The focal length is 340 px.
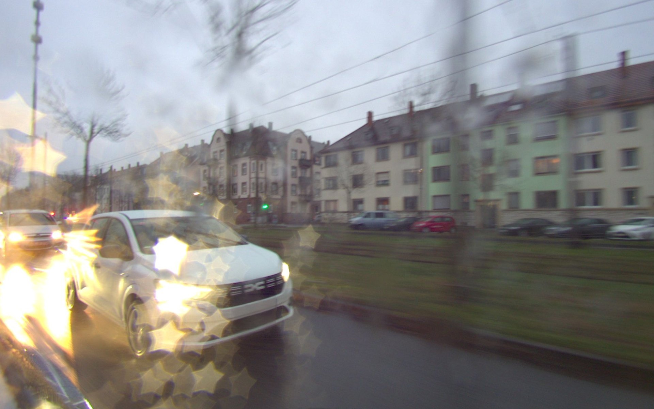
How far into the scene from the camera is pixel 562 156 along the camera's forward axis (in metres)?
30.5

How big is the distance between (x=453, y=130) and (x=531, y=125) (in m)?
7.19

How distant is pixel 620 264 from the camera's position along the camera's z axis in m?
8.38

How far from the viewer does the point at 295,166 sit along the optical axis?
66.0 meters

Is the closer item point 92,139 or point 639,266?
point 639,266

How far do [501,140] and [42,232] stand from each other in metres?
35.9

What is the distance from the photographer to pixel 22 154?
1407 inches

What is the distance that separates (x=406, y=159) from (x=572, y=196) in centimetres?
2761

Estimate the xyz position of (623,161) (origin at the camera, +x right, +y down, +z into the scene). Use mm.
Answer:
(24713, -3378, 27848)

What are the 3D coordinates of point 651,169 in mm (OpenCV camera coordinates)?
(25783, -2577, 26562)

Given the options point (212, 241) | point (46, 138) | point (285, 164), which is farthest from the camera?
point (285, 164)

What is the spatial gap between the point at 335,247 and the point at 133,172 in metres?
39.3

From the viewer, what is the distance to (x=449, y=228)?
27.6 m

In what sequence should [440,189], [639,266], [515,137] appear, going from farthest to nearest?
[440,189], [515,137], [639,266]

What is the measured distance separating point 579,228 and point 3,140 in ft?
156

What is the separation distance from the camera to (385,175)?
42446 millimetres

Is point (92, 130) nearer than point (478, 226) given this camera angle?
Yes

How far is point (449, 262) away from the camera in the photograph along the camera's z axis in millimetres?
8653

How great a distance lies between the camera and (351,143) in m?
47.1

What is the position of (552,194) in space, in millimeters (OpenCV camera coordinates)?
(23851, -907, 35170)

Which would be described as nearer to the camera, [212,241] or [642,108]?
[212,241]

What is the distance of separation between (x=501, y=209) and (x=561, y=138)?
25.7 ft

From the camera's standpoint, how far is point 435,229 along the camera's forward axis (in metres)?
27.3
